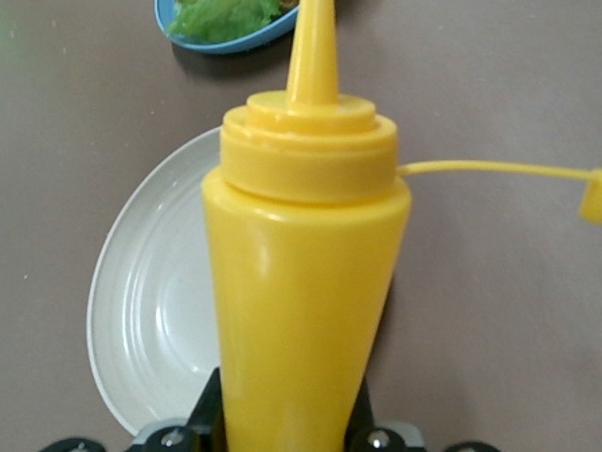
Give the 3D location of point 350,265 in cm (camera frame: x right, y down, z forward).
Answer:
(0.9, 0.7, 9.4)

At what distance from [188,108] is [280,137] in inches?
13.45

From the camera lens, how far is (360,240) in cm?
9.2

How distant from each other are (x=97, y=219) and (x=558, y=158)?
0.33 m

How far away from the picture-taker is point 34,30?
0.60m

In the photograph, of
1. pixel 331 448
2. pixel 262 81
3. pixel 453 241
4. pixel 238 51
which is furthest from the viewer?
pixel 238 51

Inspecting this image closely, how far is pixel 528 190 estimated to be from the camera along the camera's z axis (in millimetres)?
256

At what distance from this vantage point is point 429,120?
0.30 metres

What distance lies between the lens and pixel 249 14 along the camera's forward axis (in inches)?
15.38

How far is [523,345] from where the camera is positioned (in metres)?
0.23

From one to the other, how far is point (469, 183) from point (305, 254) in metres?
0.20

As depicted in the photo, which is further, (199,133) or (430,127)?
(199,133)

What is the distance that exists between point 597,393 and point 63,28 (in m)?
0.59

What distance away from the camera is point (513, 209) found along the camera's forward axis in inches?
10.09

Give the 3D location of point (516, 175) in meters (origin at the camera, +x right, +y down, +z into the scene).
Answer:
(0.112, -0.026, 0.263)

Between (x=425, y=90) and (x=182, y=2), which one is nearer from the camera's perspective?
(x=425, y=90)

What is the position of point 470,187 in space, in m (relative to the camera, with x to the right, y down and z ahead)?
(0.090, -0.020, 0.272)

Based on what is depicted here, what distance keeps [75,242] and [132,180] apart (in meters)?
0.06

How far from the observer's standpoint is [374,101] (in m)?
0.33

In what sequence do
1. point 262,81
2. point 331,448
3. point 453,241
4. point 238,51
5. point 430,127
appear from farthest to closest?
point 238,51 > point 262,81 > point 430,127 > point 453,241 > point 331,448

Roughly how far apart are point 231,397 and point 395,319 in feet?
0.52

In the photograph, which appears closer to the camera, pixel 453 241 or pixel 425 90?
pixel 453 241

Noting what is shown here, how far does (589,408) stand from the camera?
209 millimetres
